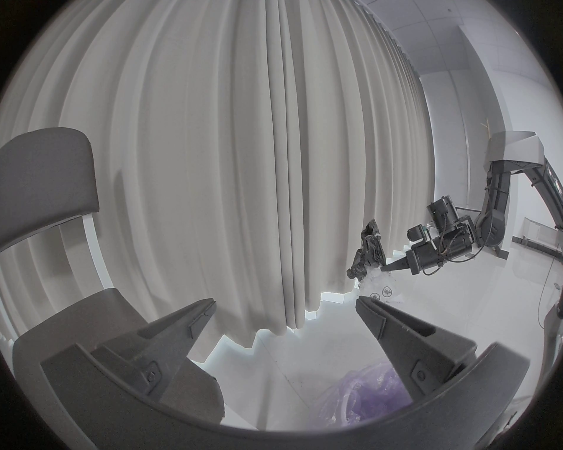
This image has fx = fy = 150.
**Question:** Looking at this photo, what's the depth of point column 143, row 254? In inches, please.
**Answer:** 11.4

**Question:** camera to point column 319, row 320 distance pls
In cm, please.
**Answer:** 64.4

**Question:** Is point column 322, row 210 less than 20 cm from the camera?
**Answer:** no

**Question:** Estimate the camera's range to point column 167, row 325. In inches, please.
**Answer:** 1.9

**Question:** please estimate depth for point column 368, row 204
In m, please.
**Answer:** 0.749

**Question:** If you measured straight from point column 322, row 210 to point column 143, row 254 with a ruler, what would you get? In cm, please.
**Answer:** 58.5

